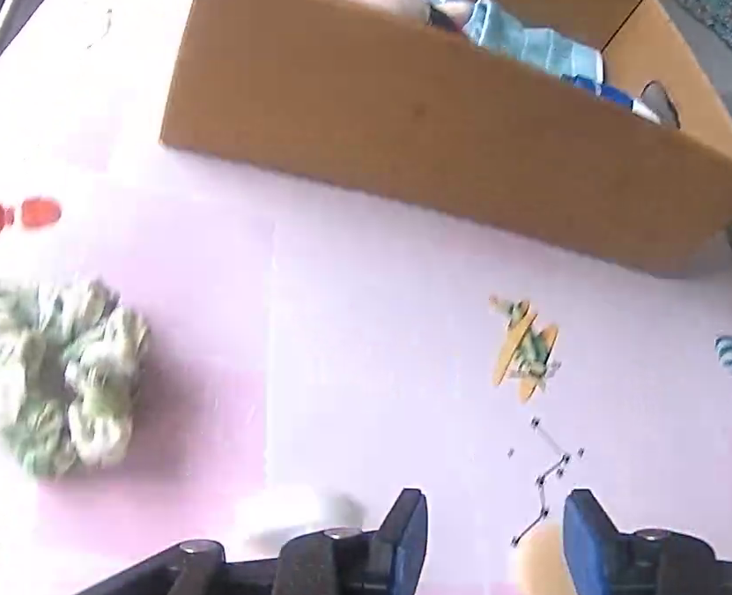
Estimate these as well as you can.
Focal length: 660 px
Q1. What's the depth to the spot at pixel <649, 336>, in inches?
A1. I'd say 16.5 inches.

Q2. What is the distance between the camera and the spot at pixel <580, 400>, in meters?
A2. About 0.362 meters.

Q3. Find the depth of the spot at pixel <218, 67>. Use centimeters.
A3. The camera is 31.7 centimeters from the spot at pixel <218, 67>.

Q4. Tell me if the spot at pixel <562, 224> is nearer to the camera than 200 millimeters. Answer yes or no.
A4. No

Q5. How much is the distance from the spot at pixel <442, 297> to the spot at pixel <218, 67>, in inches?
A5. About 6.9 inches.

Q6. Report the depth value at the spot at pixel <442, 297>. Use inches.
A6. Somewhere near 14.5 inches.

